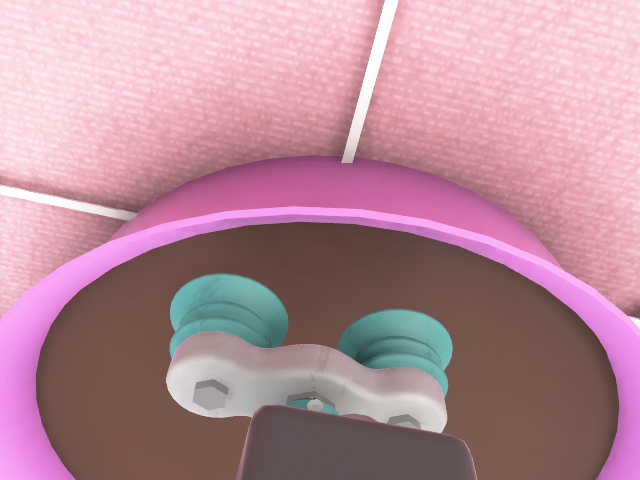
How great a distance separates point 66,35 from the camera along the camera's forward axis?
19.1 cm

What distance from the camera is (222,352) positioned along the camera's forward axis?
125 millimetres

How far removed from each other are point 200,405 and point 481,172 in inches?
5.56

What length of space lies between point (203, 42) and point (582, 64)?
0.436 ft

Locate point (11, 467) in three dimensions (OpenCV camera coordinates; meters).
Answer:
(-0.138, 0.101, 0.240)

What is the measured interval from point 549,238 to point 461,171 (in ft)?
0.17

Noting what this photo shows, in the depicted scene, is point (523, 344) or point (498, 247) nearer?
point (498, 247)

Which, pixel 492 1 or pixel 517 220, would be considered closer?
pixel 492 1

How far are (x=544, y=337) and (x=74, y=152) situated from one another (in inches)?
7.82

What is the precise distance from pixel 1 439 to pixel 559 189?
0.26 meters

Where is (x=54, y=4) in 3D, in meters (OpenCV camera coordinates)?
(-0.091, -0.081, 0.185)

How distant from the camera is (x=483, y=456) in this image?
0.25 meters

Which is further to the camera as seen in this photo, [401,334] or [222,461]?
[222,461]

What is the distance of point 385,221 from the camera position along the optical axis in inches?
5.90

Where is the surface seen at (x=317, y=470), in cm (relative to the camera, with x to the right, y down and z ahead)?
(0.0, 2.9, 6.7)

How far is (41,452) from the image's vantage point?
25.1 cm

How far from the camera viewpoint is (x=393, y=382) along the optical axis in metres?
0.13

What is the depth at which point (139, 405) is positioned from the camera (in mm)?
240

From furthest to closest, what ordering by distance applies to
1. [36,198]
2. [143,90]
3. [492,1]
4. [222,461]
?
[222,461] → [36,198] → [143,90] → [492,1]

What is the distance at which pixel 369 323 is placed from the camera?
5.77 inches

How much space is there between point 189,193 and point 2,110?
0.08 metres

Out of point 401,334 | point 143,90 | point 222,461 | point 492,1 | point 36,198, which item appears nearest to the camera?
point 401,334

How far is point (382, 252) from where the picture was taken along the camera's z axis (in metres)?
0.19
